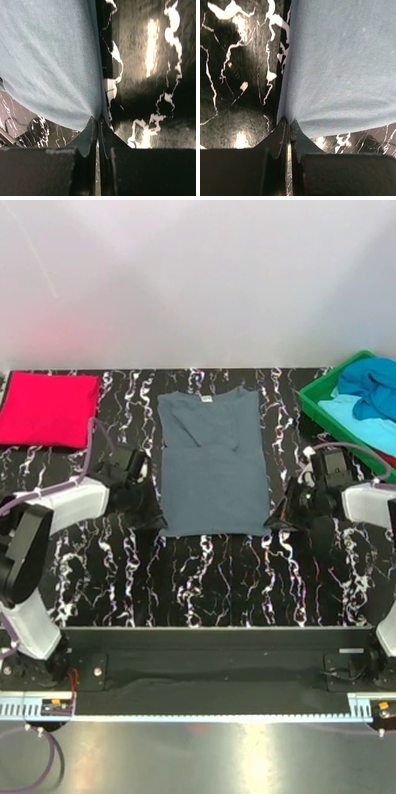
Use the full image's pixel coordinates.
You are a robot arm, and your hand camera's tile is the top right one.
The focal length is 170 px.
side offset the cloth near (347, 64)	Right by 50 mm
